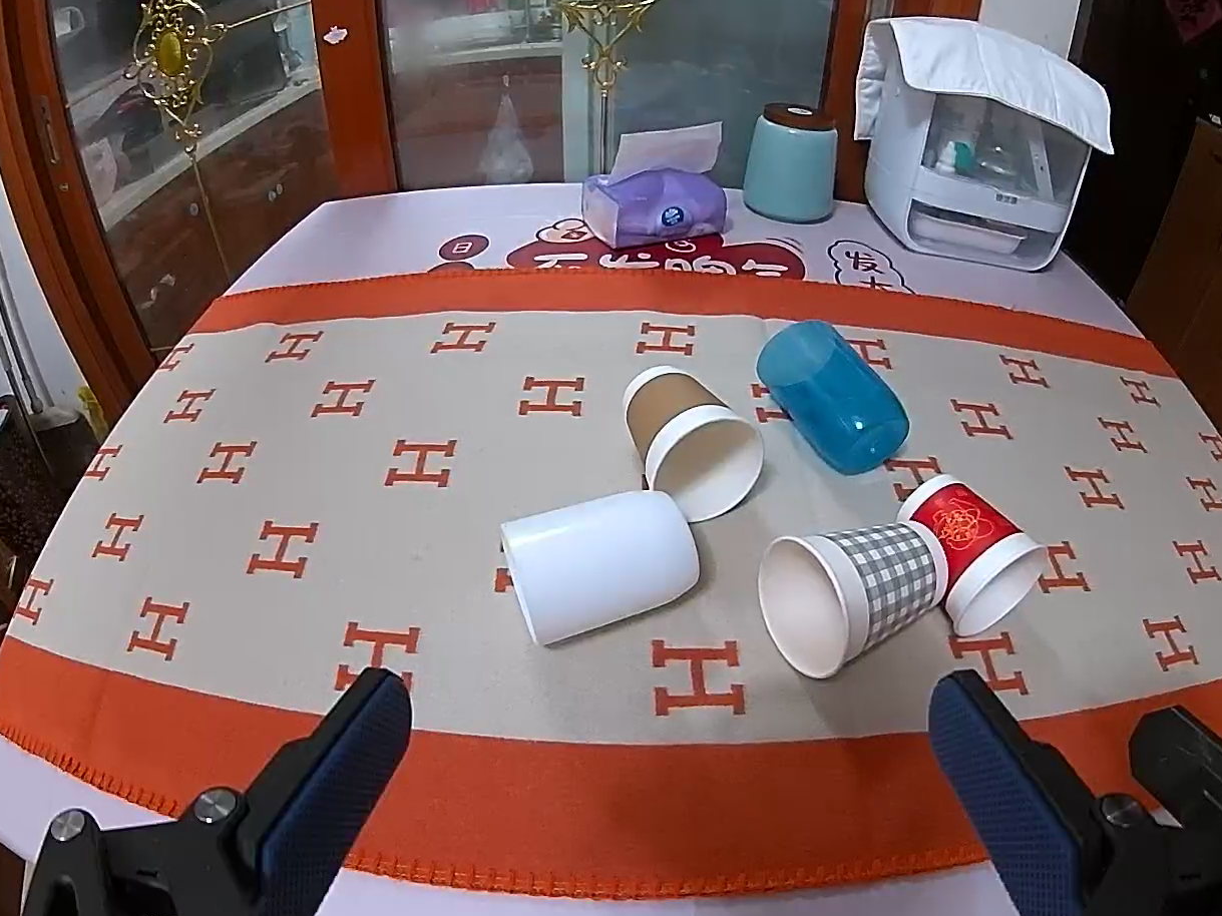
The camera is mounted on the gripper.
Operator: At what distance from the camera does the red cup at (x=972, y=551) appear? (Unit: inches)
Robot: 12 inches
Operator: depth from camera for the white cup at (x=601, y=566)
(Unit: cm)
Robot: 29 centimetres
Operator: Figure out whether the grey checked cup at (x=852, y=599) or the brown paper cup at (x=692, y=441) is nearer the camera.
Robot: the grey checked cup
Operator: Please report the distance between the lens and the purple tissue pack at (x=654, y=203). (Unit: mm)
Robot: 592 millimetres
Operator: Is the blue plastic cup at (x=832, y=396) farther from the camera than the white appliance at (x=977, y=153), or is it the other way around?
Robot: the white appliance
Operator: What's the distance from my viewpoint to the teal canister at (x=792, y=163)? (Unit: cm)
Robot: 63 centimetres
